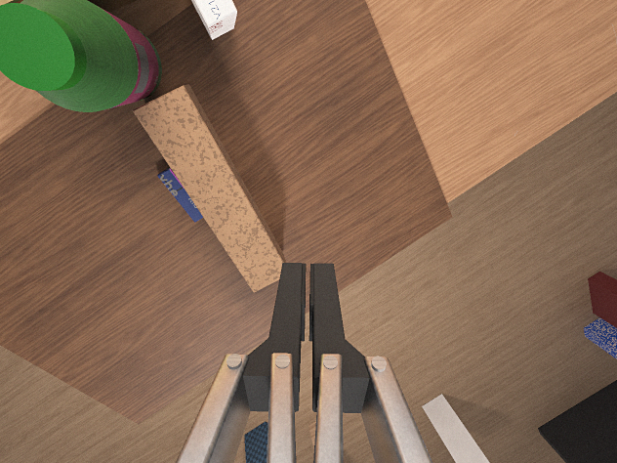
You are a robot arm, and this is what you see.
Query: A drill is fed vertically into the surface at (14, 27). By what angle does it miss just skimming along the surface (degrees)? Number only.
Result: 90
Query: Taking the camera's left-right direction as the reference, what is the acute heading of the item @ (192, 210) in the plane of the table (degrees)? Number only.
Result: 62
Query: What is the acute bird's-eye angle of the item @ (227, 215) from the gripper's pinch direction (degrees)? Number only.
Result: 66
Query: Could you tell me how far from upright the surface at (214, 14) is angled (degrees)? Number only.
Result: 89
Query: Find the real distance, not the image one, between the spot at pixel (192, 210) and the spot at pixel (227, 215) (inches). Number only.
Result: 2
